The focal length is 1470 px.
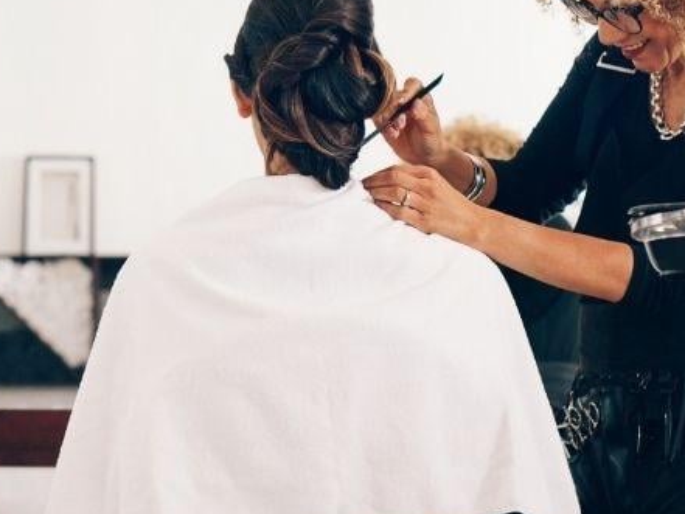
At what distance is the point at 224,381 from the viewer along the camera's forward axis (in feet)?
4.96

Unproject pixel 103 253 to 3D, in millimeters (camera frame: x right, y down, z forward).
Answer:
(-481, -6, 2996)

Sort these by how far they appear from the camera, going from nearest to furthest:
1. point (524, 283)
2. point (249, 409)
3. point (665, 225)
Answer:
point (665, 225)
point (249, 409)
point (524, 283)

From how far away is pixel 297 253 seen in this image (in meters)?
1.59

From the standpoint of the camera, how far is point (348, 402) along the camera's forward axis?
1.51 m

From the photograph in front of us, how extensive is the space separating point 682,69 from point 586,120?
0.19 metres

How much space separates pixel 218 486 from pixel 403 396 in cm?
21

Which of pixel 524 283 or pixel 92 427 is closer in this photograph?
pixel 92 427

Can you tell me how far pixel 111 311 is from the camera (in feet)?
5.24

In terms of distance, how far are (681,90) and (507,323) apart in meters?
0.41

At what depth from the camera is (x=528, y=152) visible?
2120mm

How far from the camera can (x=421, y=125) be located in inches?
82.9

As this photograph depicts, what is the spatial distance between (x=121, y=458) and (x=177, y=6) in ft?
5.56

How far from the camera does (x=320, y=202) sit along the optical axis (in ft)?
5.41

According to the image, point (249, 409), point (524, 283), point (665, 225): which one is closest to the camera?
point (665, 225)

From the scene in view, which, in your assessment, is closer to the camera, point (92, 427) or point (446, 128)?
point (92, 427)

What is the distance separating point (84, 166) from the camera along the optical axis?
9.87 ft

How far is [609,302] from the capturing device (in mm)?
1739

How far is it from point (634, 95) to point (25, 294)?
1.51 meters

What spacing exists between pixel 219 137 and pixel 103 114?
244mm

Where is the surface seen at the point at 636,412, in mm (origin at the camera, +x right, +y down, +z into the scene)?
(342, 181, 1696)

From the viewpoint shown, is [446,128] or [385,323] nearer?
[385,323]

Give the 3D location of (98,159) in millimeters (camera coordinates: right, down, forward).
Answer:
(-493, -198, 3010)
